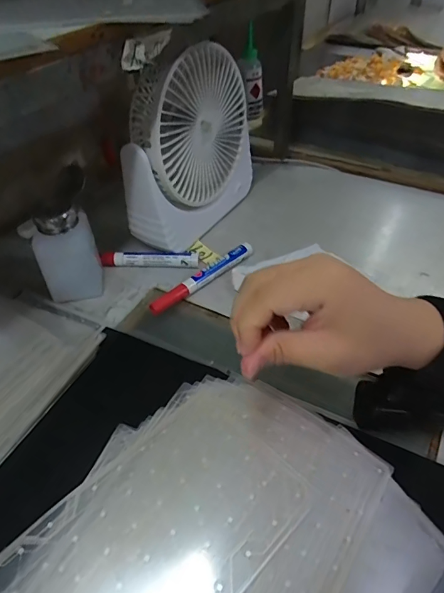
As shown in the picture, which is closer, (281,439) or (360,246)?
(281,439)

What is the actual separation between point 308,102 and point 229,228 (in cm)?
30.3

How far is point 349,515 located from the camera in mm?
257

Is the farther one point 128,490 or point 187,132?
point 187,132

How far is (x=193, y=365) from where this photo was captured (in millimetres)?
381

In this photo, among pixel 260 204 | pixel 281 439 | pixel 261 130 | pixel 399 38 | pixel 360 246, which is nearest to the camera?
pixel 281 439

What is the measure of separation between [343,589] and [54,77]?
0.344 meters

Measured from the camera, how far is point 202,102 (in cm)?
44.5

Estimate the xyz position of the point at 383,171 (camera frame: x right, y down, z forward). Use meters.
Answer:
(0.246, -0.190, 0.636)

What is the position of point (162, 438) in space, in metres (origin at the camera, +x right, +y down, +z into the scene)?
(-0.041, 0.098, 0.288)

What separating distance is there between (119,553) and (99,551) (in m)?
0.011

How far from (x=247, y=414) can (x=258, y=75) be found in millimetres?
690

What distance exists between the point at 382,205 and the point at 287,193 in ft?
0.426

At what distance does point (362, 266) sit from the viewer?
0.491 m

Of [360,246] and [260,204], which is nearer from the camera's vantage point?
[360,246]

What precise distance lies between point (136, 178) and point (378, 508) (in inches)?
14.17

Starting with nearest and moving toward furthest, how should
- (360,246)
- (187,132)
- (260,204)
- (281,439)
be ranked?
(281,439) < (187,132) < (360,246) < (260,204)

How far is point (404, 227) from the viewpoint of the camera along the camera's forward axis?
0.522 m

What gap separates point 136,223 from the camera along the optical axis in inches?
18.81

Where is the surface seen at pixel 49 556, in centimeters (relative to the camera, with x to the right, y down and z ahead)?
(-9.8, 14.6, 23.6)

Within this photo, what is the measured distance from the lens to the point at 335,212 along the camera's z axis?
0.560 meters

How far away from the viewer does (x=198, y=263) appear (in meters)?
0.483

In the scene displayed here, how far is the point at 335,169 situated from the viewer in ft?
2.092
